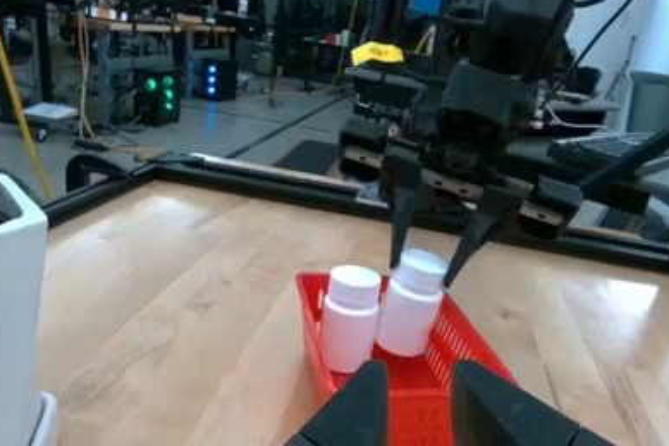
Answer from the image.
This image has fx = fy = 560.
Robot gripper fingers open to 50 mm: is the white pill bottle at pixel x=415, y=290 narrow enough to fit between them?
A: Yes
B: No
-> A: Yes
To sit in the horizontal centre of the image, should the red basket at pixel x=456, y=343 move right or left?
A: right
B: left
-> B: left
